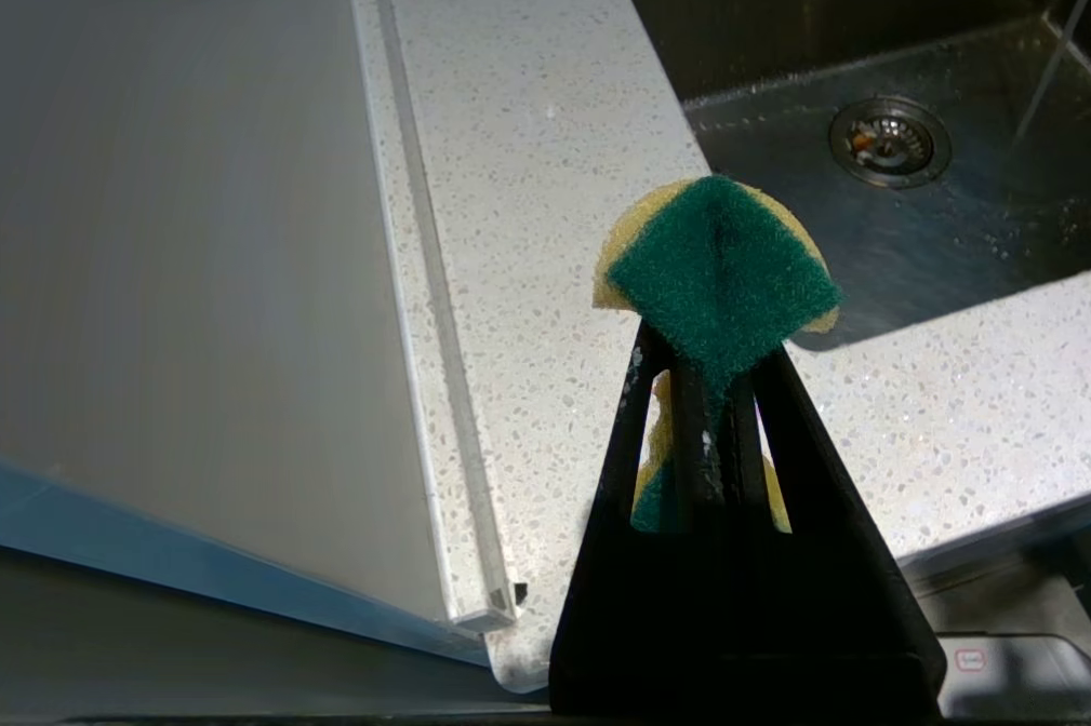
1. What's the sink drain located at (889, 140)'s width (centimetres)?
About 11.6 centimetres.
